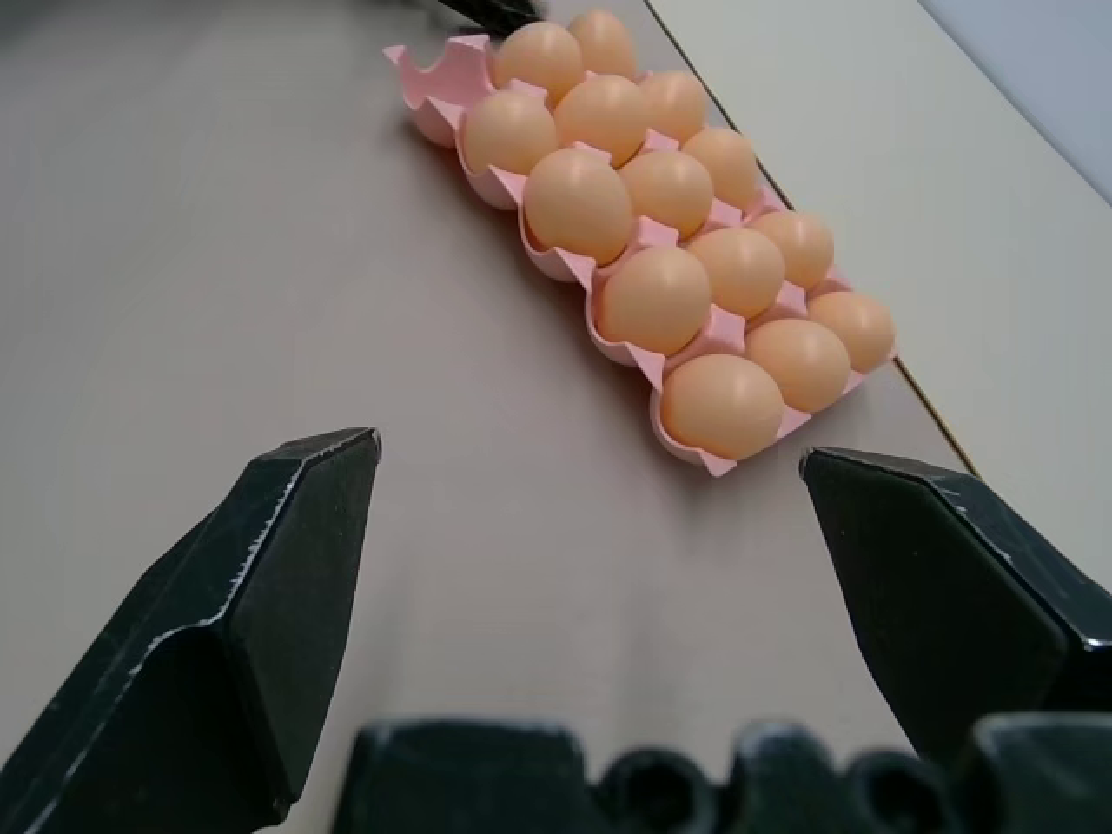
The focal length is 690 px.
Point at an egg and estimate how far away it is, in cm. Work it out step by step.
Location: (720, 403)
Endpoints: (665, 385), (778, 423)
Span in the image = √((778 - 665)² + (423 - 385)²) = 119 px
Physical span ≈ 4.2 cm
Depth = focal length × physical span / span in the image = 690 × 4.2 / 119 = 24.4 cm
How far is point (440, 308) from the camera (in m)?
0.265
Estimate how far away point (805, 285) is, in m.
0.301
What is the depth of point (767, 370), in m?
0.262
